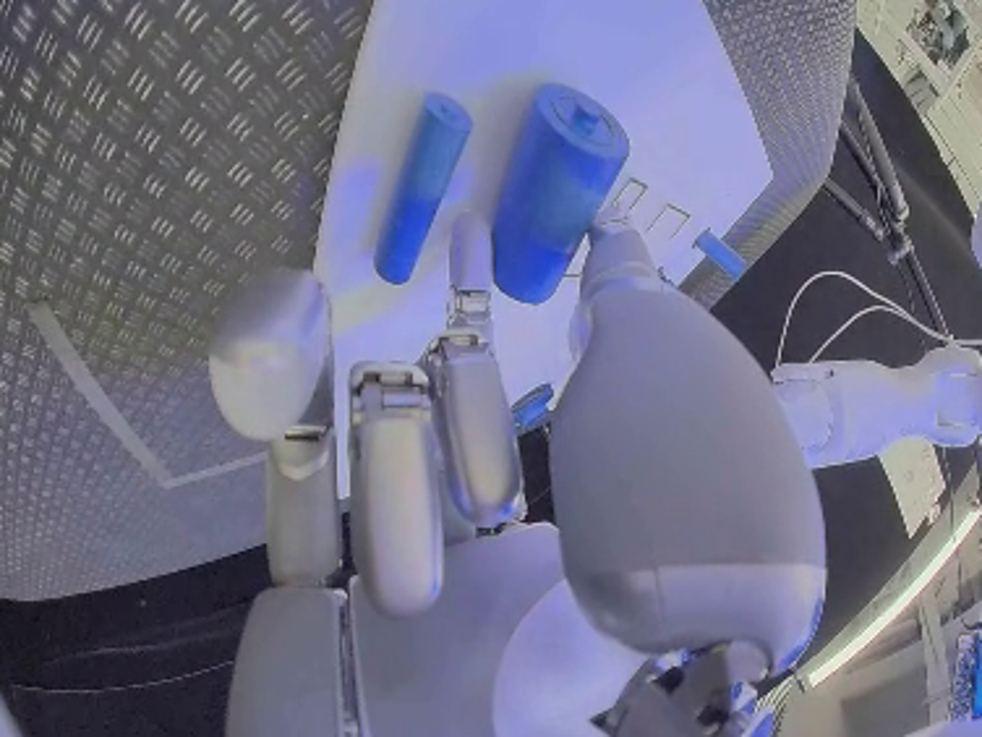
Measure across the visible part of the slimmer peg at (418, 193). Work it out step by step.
Actual size ≈ 4.9 cm
Edges: (386, 279), (453, 100)
Size in the image = √((453 − 386)² + (279 − 100)²) = 191 px
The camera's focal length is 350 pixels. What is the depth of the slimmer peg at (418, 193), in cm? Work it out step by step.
Distance = focal length × actual size ÷ size in the image = 350 × 4.9 ÷ 191 = 9.0 cm
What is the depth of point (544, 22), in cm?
8.7
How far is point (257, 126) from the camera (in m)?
0.068
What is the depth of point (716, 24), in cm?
11.9
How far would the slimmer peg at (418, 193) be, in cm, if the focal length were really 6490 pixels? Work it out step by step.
Distance = focal length × actual size ÷ size in the image = 6490 × 4.9 ÷ 191 = 166.5 cm
